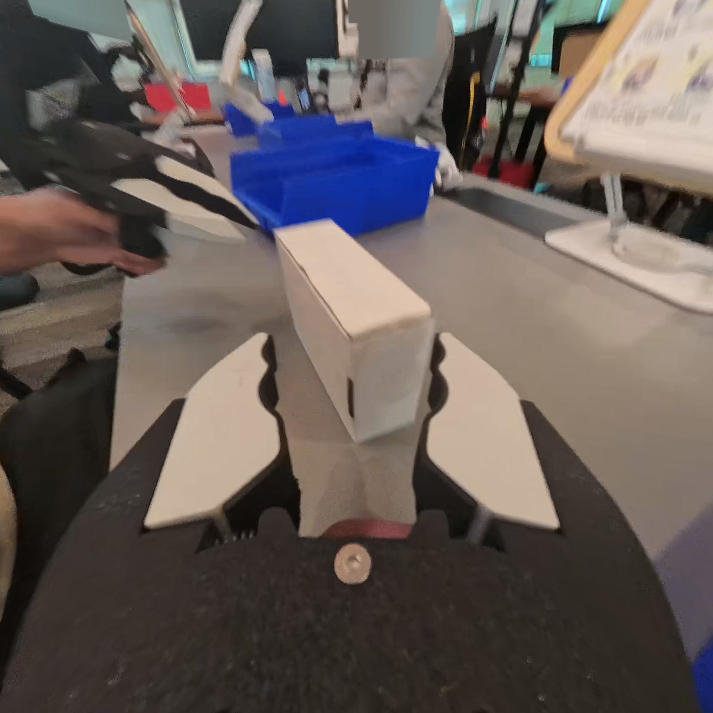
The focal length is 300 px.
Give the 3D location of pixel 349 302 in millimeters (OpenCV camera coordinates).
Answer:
(-4, -30, 166)

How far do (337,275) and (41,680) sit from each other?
17.8 cm

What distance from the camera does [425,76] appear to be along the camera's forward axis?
96.1cm

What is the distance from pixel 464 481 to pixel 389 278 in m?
0.139

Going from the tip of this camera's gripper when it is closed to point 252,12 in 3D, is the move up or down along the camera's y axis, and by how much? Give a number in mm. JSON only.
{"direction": "up", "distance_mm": 1978}

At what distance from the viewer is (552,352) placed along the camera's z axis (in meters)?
0.288

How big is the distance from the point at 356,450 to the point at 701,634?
0.642 ft

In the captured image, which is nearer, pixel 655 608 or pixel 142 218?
pixel 655 608

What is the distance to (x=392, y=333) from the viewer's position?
0.157m

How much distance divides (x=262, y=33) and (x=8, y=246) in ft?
12.438

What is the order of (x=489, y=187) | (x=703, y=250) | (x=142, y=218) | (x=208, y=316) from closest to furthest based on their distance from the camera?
(x=142, y=218)
(x=208, y=316)
(x=703, y=250)
(x=489, y=187)

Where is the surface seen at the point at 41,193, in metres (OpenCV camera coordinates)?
(-0.252, -0.130, 0.239)

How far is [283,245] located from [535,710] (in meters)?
0.242

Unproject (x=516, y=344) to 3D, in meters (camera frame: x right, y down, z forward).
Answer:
(0.160, -0.012, 0.299)

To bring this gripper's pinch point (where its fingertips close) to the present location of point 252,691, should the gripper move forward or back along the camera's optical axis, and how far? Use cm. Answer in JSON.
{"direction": "back", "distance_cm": 10.6}

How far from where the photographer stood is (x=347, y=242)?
0.732 feet

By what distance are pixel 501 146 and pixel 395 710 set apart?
4.430 ft

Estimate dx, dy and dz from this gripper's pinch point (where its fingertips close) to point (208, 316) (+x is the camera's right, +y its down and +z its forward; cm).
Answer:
(-17.0, -3.6, 20.0)

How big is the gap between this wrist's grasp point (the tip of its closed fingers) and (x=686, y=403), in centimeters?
29.1

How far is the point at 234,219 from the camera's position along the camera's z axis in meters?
0.274

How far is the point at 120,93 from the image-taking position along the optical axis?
1.609 metres

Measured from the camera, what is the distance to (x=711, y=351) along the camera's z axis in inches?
11.23

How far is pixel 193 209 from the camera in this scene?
0.239 m

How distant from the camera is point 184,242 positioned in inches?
19.25

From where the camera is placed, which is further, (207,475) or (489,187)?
(489,187)

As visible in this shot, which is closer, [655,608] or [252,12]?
[655,608]

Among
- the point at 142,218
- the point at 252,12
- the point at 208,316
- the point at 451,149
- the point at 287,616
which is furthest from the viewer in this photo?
the point at 252,12
